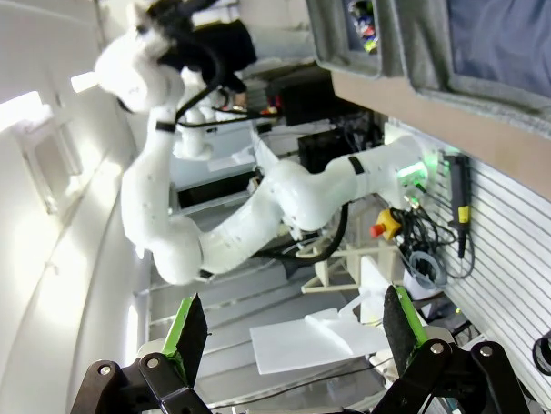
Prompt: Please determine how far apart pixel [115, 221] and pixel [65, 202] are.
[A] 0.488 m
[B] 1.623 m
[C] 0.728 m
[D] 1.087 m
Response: D

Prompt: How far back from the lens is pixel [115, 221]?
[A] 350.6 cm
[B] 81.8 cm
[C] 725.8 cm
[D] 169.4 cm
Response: A

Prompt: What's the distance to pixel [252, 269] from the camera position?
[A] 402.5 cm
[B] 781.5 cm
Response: A

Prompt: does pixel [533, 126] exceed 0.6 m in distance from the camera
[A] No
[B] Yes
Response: A

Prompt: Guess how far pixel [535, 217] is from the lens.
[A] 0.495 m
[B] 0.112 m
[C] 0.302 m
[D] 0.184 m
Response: A

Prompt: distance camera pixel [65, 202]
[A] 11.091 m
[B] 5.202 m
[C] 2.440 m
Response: C

